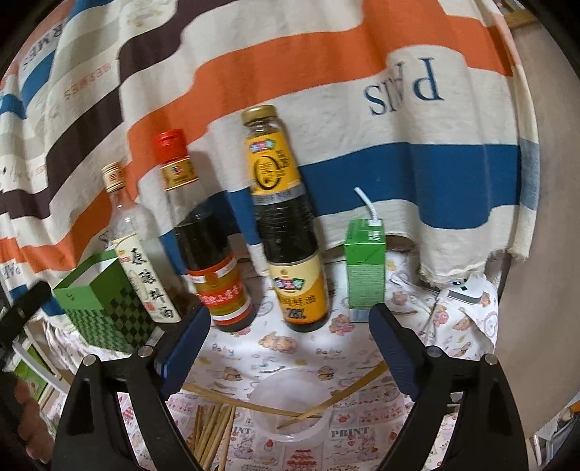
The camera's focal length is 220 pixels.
Measured from the camera, the spot at x=432, y=159 is 5.1 in away.
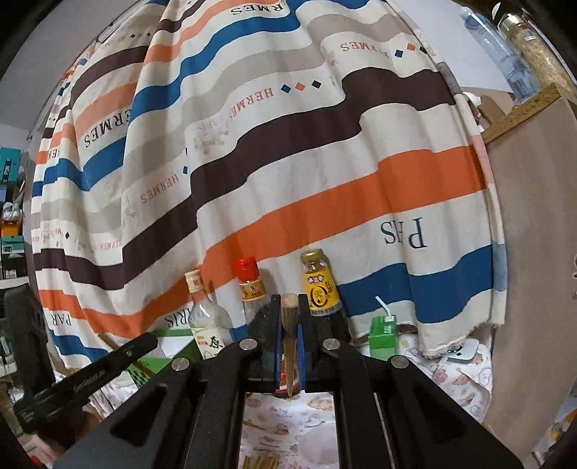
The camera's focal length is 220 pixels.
Measured from the camera, the spot at x=362, y=93 is 8.8 in away.
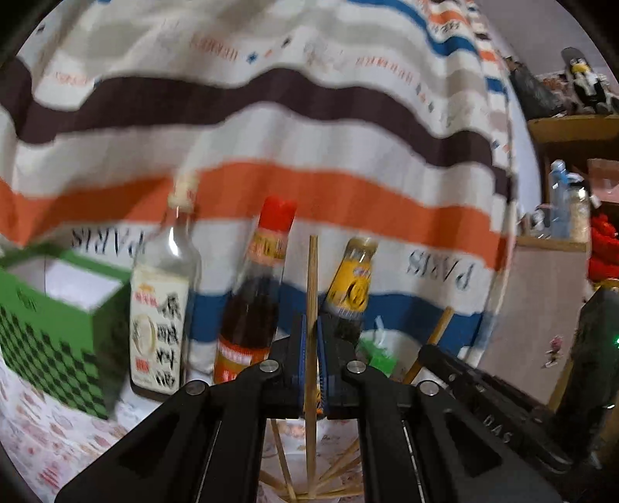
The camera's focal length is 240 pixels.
Measured from the camera, the spot at x=414, y=120 is 10.8 in away.
